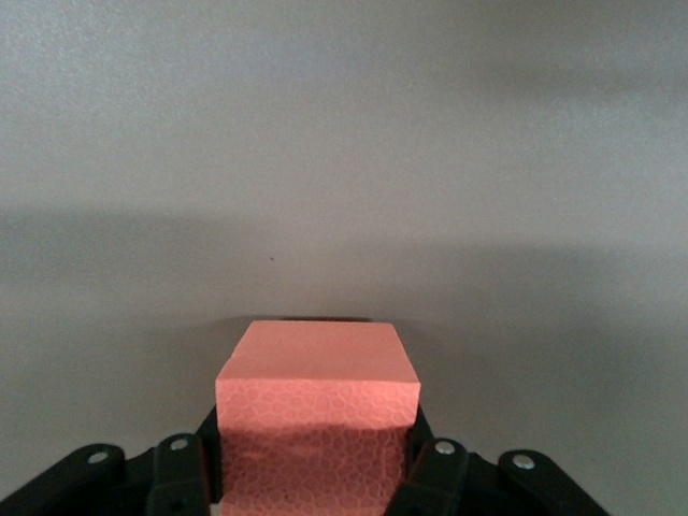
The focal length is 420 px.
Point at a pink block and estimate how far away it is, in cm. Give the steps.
Position in the image: (318, 397)
Endpoints: (218, 418), (414, 418)
Apparent size = 414 − 218 = 196 px
Real size ≈ 5.9 cm
Distance from the camera = focal length × real size / apparent size = 420 × 5.9 / 196 = 12.6 cm
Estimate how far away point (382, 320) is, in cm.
19.4
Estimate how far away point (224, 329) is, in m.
0.190
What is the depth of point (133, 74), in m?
0.162
